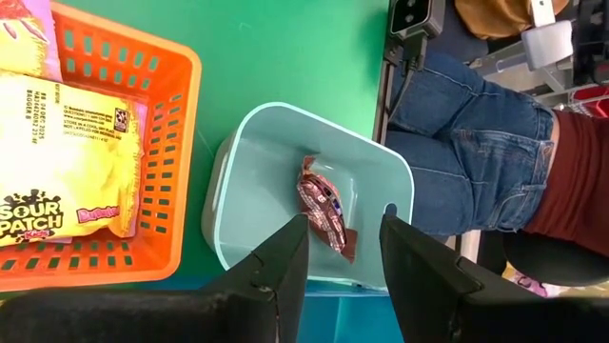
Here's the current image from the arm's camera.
Operator: What is the depth value of the point at (324, 191)?
a: 14.2 cm
b: 23.2 cm
Robot: b
Operator: Q: distance between the point at (248, 266) and the point at (147, 286)?
a: 15.5 cm
b: 28.5 cm
c: 8.5 cm
Robot: a
Operator: Estimate how far from the lens the point at (391, 179) is.
a: 11.9 cm
b: 25.6 cm
c: 55.2 cm
d: 5.5 cm
Robot: b
Operator: I want to know how far the point at (449, 195) is from the camera.
a: 28.4 cm
b: 115.8 cm
c: 234.1 cm
d: 57.3 cm
Robot: d
Operator: Along the viewing direction, how far away is the point at (307, 105)?
a: 14.0 cm
b: 26.9 cm
c: 7.3 cm
Robot: b
